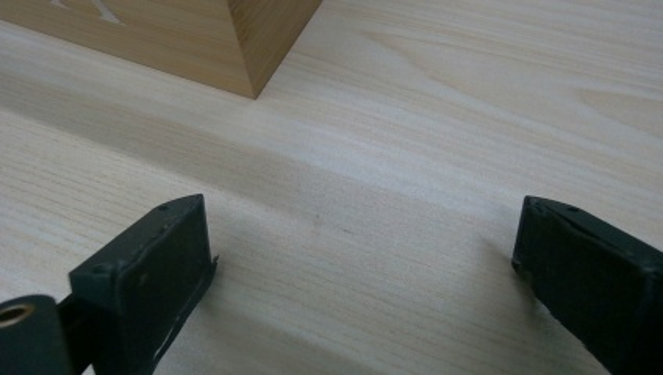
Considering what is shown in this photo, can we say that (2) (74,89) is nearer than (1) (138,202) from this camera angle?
No

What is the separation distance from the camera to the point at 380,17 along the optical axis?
0.144m

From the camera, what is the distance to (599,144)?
0.114m

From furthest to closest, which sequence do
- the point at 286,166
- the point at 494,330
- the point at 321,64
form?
the point at 321,64, the point at 286,166, the point at 494,330

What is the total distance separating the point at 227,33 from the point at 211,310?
8.0cm

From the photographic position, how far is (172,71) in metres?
0.128

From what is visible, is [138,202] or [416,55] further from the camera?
[416,55]

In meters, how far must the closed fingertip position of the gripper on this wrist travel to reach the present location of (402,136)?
0.029

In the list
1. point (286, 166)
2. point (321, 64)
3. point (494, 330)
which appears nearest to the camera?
point (494, 330)

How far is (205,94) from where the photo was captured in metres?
0.125

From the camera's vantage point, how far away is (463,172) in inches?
4.32

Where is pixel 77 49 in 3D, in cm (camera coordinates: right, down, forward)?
(-10.3, -5.6, 13.7)

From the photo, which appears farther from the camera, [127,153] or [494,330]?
[127,153]

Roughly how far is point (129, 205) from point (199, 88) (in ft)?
0.163

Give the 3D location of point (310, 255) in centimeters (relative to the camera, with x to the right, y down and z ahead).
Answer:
(-0.6, 2.0, 9.7)

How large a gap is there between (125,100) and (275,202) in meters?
0.071

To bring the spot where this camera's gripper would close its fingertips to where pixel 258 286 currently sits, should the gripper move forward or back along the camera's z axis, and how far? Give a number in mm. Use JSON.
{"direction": "back", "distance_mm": 19}

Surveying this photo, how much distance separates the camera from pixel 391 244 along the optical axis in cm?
9.9

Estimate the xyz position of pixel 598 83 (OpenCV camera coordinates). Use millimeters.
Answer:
(101, -39, 127)

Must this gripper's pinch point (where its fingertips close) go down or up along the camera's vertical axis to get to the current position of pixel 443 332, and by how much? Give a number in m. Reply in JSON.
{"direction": "down", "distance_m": 0.031}

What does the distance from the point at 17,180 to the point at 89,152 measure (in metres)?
0.022

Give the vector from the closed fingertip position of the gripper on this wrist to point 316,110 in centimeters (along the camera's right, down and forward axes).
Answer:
(-1.4, -3.4, 0.9)

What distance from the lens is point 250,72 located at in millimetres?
115

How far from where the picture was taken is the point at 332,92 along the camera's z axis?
0.125 meters

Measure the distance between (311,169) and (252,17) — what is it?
51 mm

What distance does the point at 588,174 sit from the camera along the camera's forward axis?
0.109 metres
